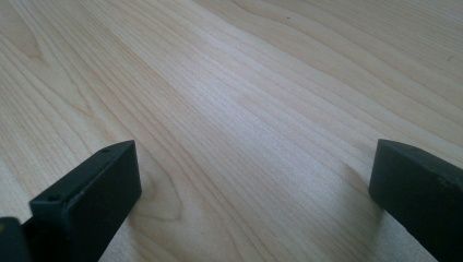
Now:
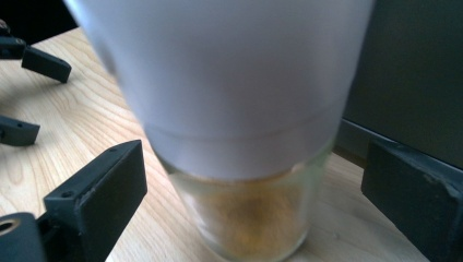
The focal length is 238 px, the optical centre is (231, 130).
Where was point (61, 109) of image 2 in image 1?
out of view
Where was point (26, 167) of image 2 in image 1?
out of view
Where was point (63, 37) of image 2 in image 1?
out of view
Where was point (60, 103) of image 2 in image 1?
out of view
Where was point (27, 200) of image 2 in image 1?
out of view
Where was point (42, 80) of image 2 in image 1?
out of view
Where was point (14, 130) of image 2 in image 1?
out of view
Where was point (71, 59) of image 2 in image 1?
out of view
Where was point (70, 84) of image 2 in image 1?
out of view
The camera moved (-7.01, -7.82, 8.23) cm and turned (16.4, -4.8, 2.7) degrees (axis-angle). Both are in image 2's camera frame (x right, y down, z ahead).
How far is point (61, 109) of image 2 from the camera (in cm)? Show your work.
In image 1: out of view, so can't triangulate
Depth by eye ≈ 20.3 cm
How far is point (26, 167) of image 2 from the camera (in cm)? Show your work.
In image 1: out of view, so can't triangulate
Depth by eye ≈ 16.2 cm
